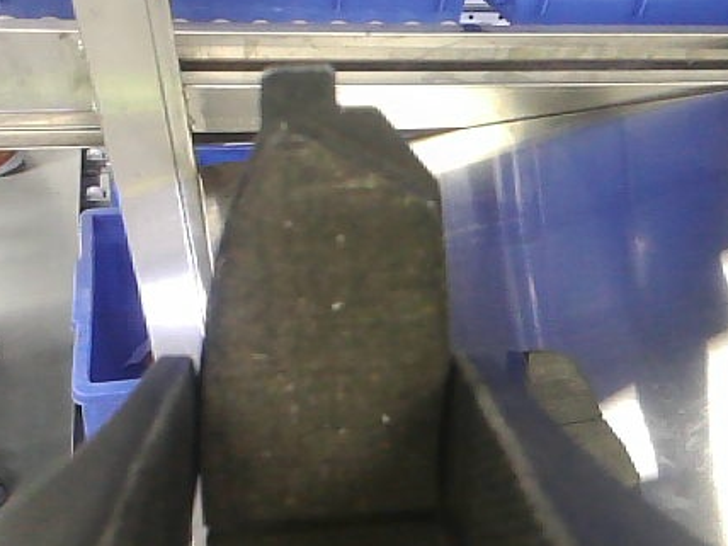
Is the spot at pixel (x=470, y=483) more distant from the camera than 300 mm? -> No.
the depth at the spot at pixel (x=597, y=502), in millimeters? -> Approx. 86 mm.
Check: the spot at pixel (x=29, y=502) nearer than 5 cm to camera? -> No.
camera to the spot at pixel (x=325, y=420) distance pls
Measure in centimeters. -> Approx. 10.7 cm.
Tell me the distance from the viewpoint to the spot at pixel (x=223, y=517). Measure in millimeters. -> Approx. 111 mm.
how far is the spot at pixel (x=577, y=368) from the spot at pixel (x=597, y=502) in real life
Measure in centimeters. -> Approx. 38.7 cm.
